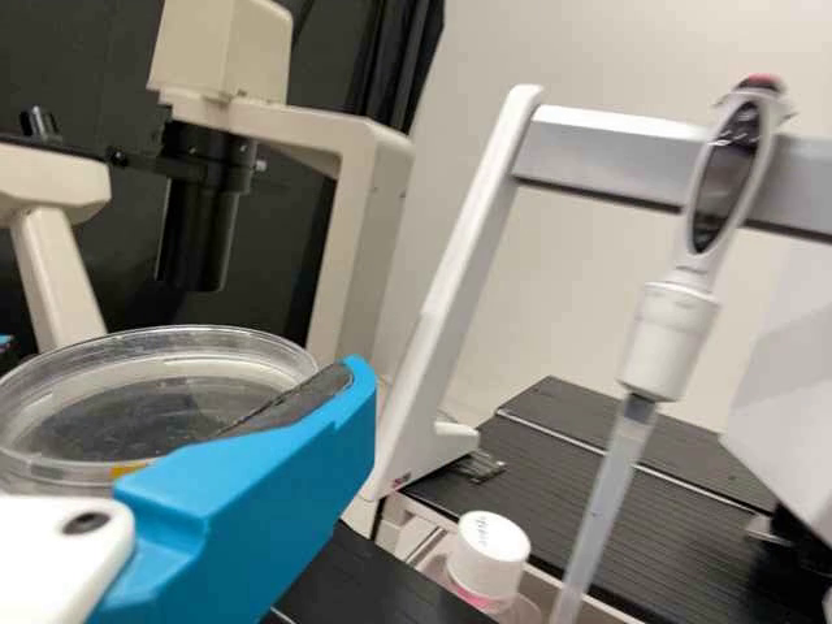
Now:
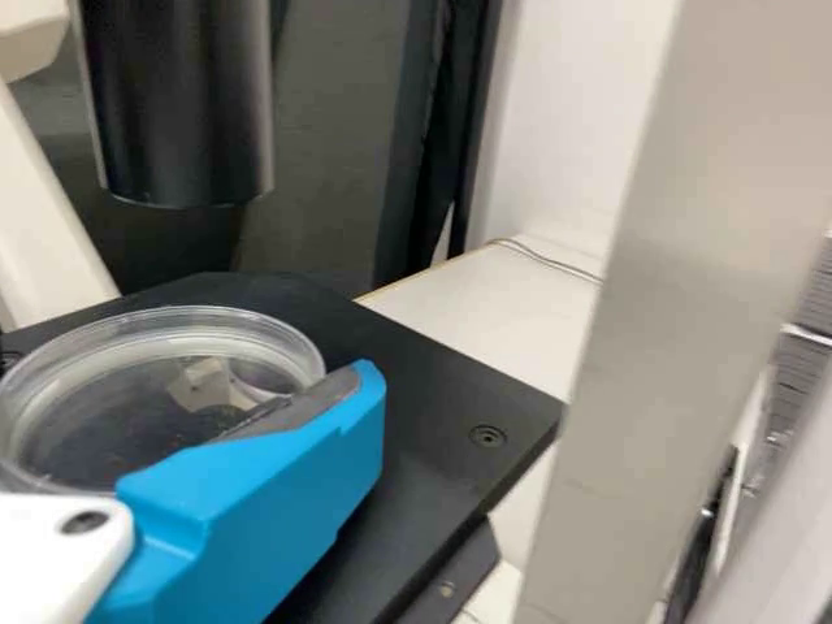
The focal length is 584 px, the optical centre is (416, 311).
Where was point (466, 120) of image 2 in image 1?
hidden
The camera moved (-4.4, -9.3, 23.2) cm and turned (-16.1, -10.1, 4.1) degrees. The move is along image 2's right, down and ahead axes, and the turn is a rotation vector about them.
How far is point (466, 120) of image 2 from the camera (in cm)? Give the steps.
In image 1: hidden, so can't triangulate
Estimated depth ≈ 82.0 cm
